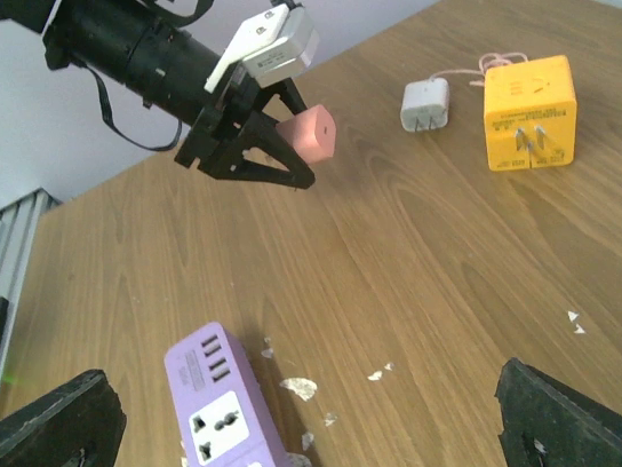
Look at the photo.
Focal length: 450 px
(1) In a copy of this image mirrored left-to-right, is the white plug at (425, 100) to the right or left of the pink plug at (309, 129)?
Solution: left
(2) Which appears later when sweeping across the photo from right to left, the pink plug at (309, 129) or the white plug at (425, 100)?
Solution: the pink plug
